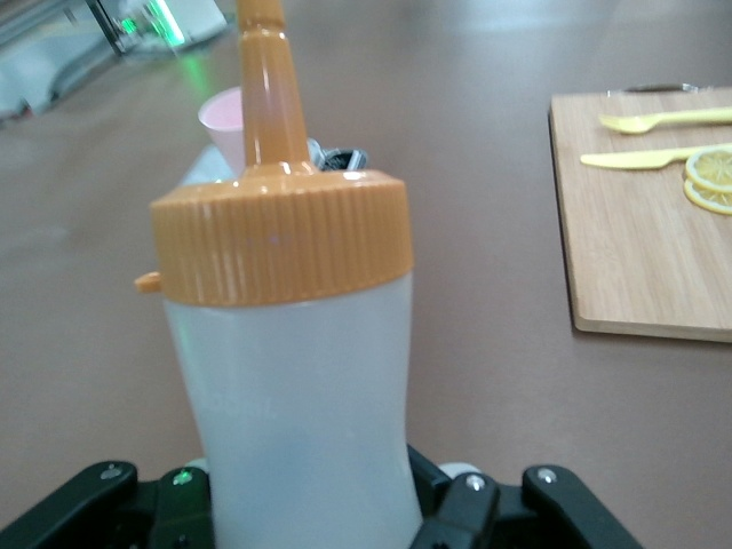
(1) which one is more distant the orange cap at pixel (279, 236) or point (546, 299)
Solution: Point (546, 299) sits farther back.
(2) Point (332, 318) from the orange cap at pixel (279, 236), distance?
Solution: About 0.6 inches apart.
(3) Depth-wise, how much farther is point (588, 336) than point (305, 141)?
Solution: Point (588, 336) is 9.9 inches farther back.
